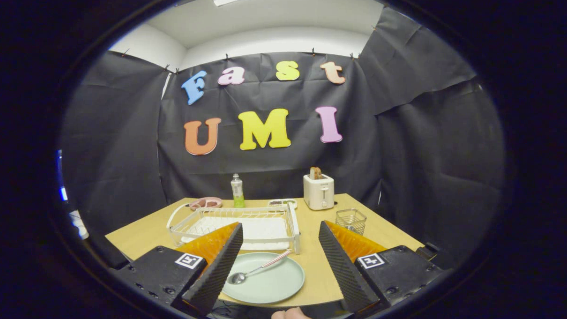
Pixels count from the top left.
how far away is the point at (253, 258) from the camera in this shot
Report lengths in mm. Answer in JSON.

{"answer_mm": 311}

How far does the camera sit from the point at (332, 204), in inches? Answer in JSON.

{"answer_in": 27.7}

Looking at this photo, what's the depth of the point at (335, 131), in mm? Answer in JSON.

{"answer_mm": 1055}

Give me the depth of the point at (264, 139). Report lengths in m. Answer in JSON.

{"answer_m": 1.045}

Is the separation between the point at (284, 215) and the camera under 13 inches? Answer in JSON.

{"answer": false}

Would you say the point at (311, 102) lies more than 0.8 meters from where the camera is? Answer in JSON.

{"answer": true}

